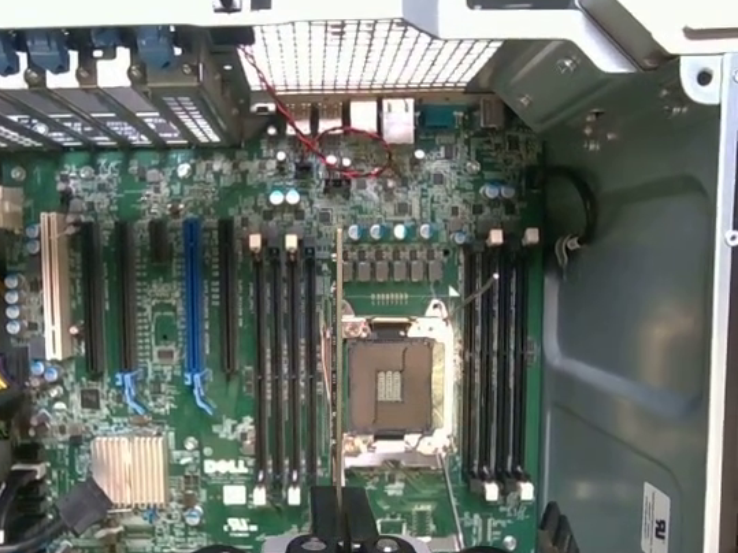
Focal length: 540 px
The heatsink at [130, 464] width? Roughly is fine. about 5 centimeters
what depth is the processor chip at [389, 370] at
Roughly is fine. about 33 centimeters
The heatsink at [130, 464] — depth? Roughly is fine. about 33 centimeters
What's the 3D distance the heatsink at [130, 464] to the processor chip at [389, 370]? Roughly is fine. about 17 centimeters
